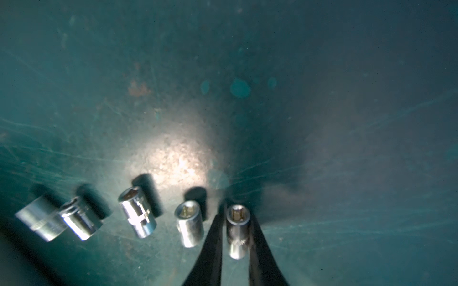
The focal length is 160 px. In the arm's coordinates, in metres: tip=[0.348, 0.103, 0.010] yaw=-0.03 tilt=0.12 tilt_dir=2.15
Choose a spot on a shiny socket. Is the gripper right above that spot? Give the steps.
Shiny socket: pixel (188, 215)
Where the gripper would land: (228, 230)
Gap right in the picture ≈ -0.021 m
Gap up in the picture ≈ 0.016 m
Picture right, in the arm's axes = (cos(yaw), sin(yaw)) = (cos(-0.03), sin(-0.03)) = (1.000, -0.030)
Picture up, in the arm's axes = (-sin(yaw), cos(yaw)) = (0.030, 1.000)
Move = gap right × picture right + gap up × picture up = -0.021 × (1.000, -0.030) + 0.016 × (0.030, 1.000) = (-0.021, 0.017) m
New position = tip + move = (0.348, 0.103) + (-0.021, 0.017) = (0.327, 0.120) m
Length of the move = √((-0.021)² + 0.017²) = 0.027 m
Lined up (within 0.02 m)? 0.027 ≥ 0.02, so no
